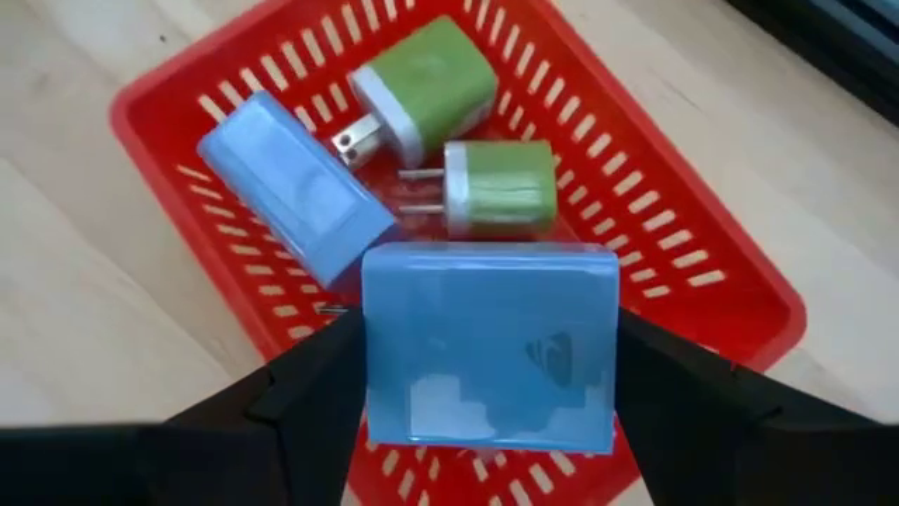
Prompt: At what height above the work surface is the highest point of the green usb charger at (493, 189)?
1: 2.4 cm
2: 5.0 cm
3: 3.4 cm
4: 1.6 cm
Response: 3

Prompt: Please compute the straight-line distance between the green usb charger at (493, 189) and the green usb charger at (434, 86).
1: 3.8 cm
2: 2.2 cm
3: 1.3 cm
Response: 1

